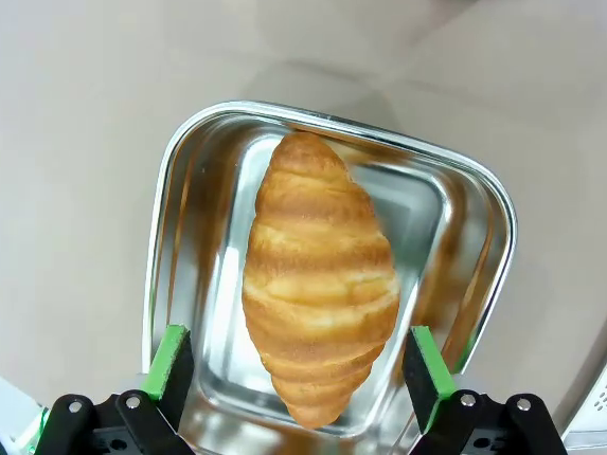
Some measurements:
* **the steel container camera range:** 0.14 meters
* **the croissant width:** 0.06 meters
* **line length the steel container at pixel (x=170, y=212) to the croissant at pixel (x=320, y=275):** 0.06 meters
